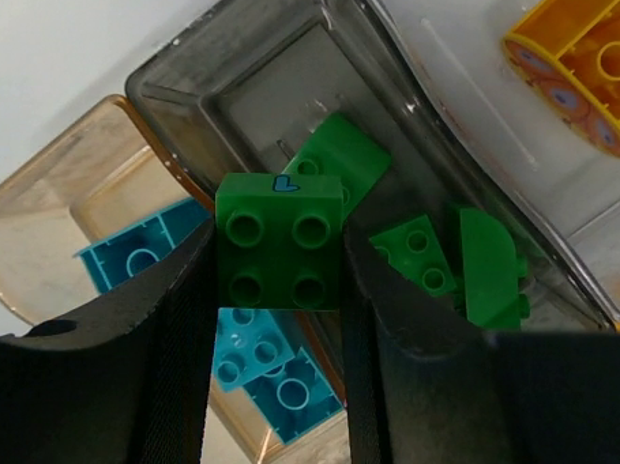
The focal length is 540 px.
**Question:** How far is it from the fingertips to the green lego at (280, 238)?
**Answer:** 0.7 in.

